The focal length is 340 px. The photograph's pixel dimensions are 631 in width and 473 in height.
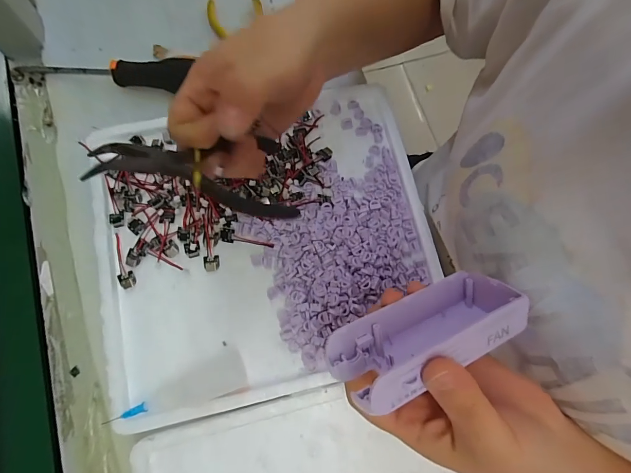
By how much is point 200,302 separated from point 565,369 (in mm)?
253

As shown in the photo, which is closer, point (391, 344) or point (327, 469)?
point (391, 344)

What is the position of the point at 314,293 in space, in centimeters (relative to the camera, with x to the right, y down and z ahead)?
(0.0, 4.6, 27.3)

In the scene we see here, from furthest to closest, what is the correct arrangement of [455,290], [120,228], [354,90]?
[354,90]
[120,228]
[455,290]

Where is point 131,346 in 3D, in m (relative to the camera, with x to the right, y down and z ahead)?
(-0.141, 0.085, 0.265)

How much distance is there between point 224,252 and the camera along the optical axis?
11.44 inches

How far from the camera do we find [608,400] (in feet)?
0.575

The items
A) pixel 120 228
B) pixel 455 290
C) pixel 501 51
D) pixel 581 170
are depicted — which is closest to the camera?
pixel 581 170

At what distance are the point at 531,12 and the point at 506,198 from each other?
0.122m

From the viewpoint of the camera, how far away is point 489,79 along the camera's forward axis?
272 mm

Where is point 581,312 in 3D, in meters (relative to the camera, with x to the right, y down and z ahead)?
(0.145, 0.041, 0.182)

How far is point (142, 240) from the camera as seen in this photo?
11.38 inches

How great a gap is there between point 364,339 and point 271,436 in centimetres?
13.2

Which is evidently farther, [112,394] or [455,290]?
[112,394]

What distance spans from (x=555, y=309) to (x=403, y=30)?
249 millimetres

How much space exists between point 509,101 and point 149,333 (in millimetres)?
302

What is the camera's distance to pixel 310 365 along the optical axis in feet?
0.881

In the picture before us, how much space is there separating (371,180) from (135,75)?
9.56 inches

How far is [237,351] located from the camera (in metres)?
0.271

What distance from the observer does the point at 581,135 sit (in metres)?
0.177

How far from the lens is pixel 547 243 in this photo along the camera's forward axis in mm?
190

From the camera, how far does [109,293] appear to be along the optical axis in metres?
0.277

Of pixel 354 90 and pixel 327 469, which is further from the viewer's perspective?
pixel 354 90
